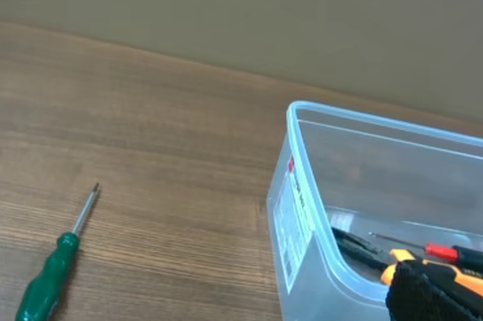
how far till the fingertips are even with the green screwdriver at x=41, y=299 Around 10.6 cm
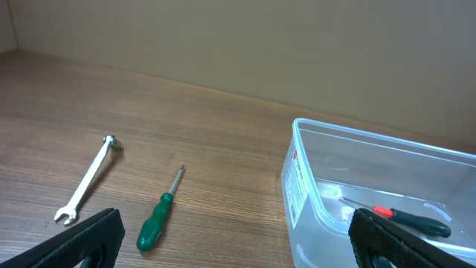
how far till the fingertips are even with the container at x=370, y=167 Around 24.4 cm
